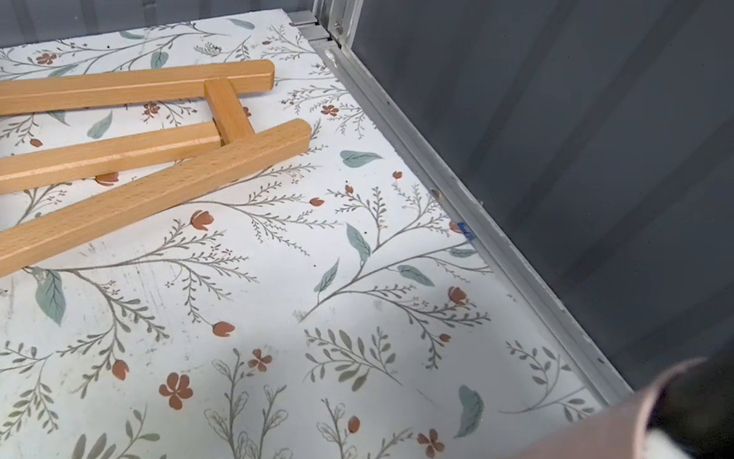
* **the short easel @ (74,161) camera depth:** 246 mm
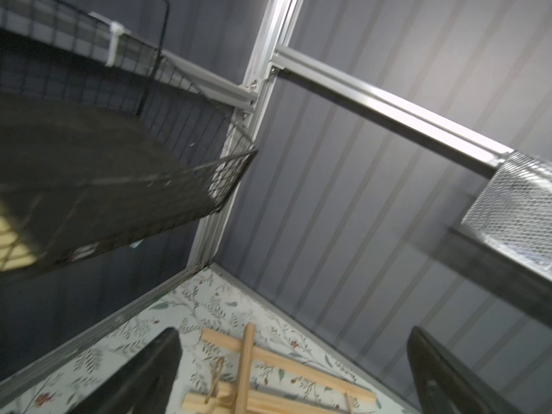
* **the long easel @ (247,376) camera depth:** 342 mm
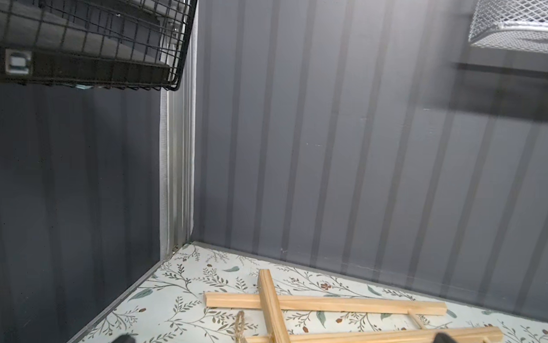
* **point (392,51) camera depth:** 439 mm
